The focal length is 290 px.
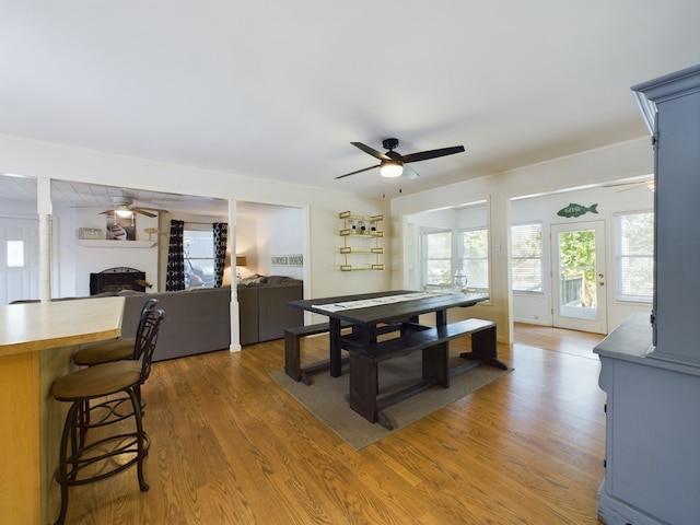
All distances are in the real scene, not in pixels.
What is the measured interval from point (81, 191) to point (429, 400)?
19.6 feet

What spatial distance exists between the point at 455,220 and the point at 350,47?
5476 millimetres

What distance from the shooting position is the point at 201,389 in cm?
272

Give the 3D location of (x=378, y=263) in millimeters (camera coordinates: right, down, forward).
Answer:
(557, 11, 5594)

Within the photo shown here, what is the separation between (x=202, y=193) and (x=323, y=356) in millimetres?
2613

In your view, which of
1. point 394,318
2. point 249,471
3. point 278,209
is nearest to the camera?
point 249,471

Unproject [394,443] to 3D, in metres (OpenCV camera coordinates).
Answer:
(0.29, 1.19, 1.92)

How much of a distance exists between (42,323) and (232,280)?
256cm

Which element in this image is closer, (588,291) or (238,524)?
(238,524)

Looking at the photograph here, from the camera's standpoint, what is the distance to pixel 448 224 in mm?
6559

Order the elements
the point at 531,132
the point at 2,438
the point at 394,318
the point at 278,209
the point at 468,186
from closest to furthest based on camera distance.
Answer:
1. the point at 2,438
2. the point at 394,318
3. the point at 531,132
4. the point at 468,186
5. the point at 278,209

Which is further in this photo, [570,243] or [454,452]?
[570,243]

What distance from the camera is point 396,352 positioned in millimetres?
2371

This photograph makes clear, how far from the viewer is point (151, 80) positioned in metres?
1.93

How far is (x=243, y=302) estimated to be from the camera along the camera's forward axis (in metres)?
4.17

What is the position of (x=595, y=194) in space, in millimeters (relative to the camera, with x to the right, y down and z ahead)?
(3962, -1103, 4695)

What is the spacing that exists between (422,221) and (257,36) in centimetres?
522

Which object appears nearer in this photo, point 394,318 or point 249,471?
point 249,471

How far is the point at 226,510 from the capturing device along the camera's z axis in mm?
1411

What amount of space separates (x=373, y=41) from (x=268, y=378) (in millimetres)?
2932

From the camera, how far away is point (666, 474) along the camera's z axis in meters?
1.18

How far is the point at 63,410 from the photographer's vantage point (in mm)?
1747

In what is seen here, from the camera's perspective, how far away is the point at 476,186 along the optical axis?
4363mm
